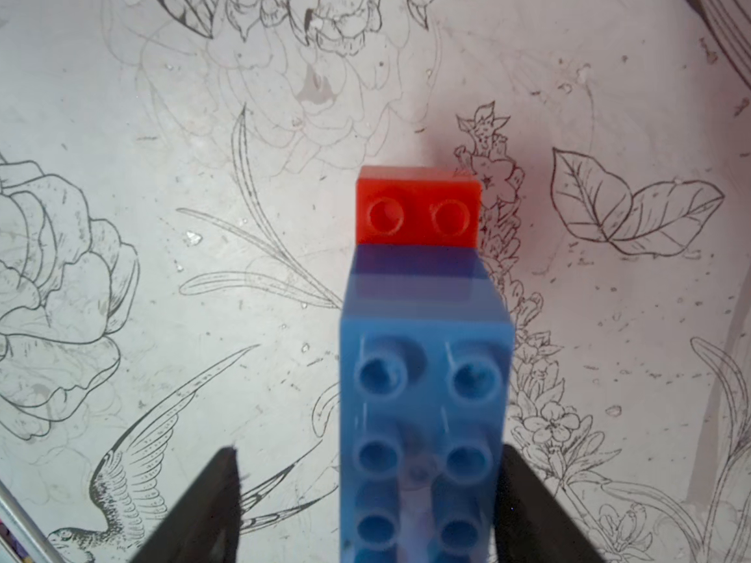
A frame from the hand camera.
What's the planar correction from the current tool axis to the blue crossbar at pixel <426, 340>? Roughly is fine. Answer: 10 mm to the right, then 36 mm up
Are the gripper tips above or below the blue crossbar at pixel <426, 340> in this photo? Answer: below
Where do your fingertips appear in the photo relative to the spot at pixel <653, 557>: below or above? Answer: above
